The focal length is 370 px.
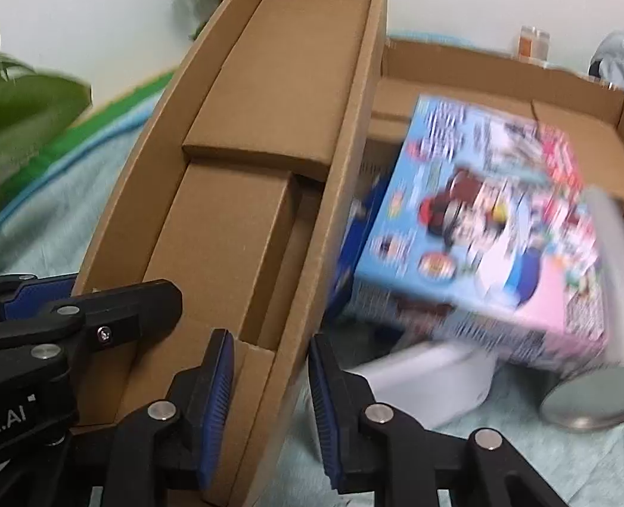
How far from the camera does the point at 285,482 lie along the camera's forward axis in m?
0.171

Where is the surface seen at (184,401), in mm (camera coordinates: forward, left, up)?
(78, 29, -36)

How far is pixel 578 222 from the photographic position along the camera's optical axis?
0.157 metres

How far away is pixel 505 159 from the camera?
0.622 ft

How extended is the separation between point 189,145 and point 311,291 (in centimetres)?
9.7

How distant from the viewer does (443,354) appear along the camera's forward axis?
151 mm

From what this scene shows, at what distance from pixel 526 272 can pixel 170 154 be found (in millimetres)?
168

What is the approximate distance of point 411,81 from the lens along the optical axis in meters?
0.525

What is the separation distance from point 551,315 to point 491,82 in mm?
481

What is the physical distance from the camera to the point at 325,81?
158mm

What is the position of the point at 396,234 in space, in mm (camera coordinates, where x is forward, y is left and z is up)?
(160, -38, 8)

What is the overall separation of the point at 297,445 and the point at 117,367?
0.112 m

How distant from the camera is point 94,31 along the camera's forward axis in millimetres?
622

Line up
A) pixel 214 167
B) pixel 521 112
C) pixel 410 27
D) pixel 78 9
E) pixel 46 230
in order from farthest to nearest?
pixel 410 27 > pixel 78 9 > pixel 521 112 > pixel 46 230 > pixel 214 167

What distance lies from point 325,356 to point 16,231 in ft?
1.352

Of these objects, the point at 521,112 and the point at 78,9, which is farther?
the point at 78,9

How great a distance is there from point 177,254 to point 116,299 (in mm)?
46

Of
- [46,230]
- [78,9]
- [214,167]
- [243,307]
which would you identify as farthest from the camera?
[78,9]

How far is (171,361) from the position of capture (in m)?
0.127

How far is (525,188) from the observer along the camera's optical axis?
17.4cm

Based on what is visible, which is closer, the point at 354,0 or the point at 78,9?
the point at 354,0

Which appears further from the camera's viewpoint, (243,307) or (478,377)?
(478,377)

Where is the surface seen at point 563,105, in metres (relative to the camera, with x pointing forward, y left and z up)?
(0.436, -0.399, 0.219)
